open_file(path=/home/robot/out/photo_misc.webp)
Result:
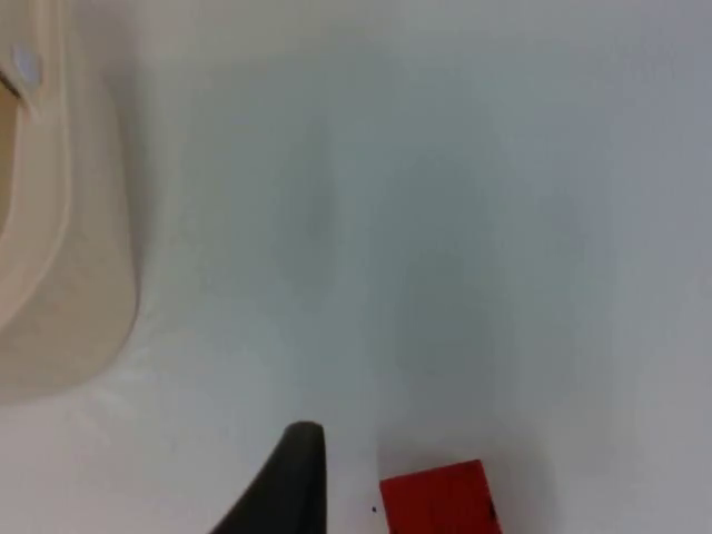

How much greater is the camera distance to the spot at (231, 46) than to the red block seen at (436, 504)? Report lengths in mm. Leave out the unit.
153

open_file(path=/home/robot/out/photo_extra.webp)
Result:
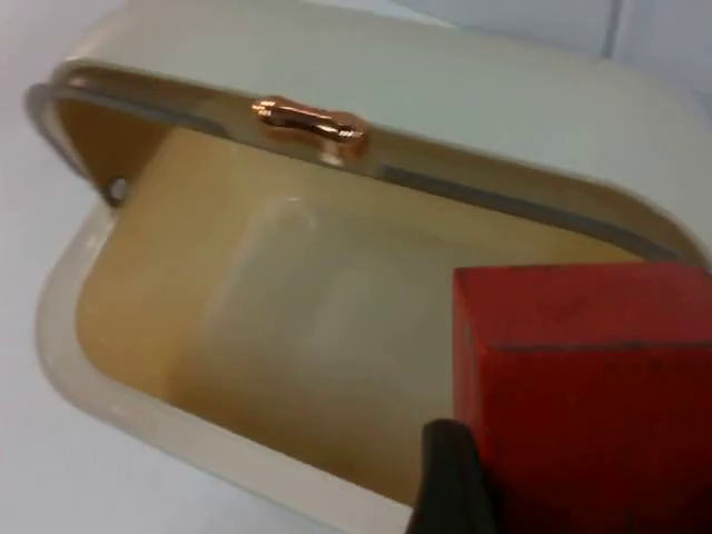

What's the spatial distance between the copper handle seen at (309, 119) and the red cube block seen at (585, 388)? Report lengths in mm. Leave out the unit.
191

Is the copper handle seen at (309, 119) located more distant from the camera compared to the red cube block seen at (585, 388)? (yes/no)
Yes

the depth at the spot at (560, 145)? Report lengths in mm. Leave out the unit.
249

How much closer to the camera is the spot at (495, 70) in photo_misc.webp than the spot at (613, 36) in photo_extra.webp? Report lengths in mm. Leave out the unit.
102

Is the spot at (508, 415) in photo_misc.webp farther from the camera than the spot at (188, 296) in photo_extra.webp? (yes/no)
No

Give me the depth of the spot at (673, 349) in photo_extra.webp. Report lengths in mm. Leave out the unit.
101

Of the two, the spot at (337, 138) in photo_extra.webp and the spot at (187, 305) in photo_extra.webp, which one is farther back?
spot at (187, 305) in photo_extra.webp

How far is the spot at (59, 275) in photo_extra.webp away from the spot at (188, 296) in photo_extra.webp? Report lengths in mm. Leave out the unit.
113

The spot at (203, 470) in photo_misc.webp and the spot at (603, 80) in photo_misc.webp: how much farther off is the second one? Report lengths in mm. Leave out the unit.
78

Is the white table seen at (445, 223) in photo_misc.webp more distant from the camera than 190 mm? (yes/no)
Yes

